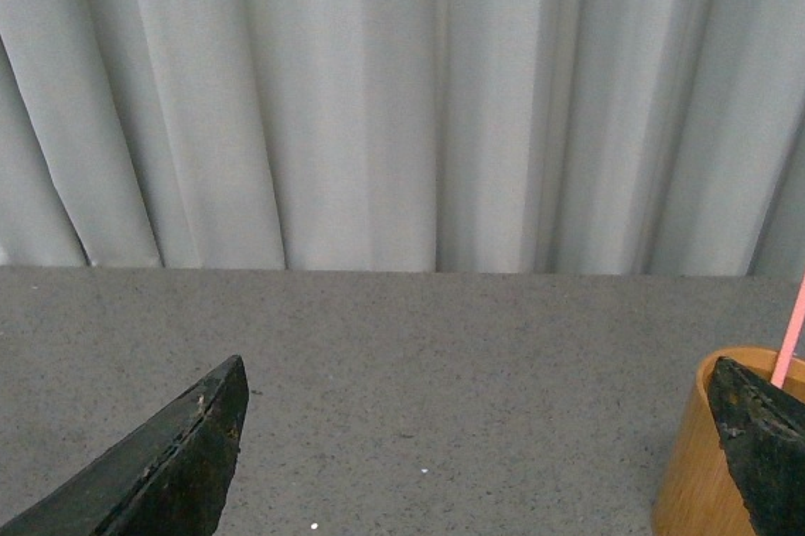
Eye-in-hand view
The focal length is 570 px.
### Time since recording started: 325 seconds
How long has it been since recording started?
325 seconds

### does the gripper need to shift left to line up with the point at pixel <804, 293>
Reply YES or NO.
NO

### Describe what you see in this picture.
Two dark gripper fingers reach over a speckled grey surface, with a brown cup-like container holding a thin pink stick on the right and a pale grey curtain behind.

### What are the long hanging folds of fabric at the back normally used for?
They are normally used to block light or give privacy.

### how much further does the gripper need to advance to be level with the point at pixel <804, 293>
Round it.
That'd be 19cm.

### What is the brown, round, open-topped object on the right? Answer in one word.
Cup

